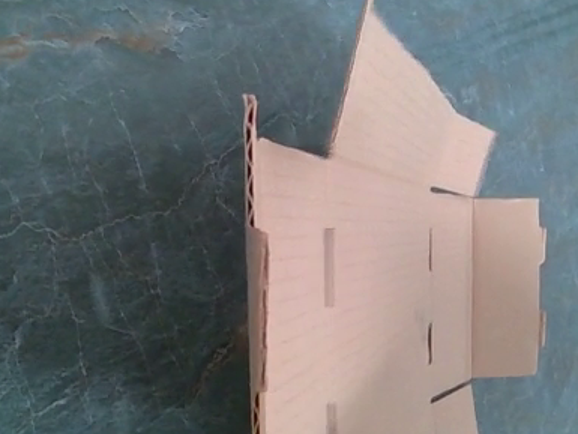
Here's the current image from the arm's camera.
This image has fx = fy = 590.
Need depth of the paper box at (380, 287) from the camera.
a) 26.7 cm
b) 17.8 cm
b)
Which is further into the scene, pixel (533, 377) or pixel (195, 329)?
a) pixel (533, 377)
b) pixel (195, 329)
a)
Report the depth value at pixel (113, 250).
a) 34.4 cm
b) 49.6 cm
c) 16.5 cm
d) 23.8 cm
c)
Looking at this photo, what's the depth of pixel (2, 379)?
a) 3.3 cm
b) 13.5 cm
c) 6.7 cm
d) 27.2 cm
b)
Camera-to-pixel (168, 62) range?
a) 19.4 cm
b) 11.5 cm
a)
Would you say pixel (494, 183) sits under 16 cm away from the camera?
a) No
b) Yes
a)
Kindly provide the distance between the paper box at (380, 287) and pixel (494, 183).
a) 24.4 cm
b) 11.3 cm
a)
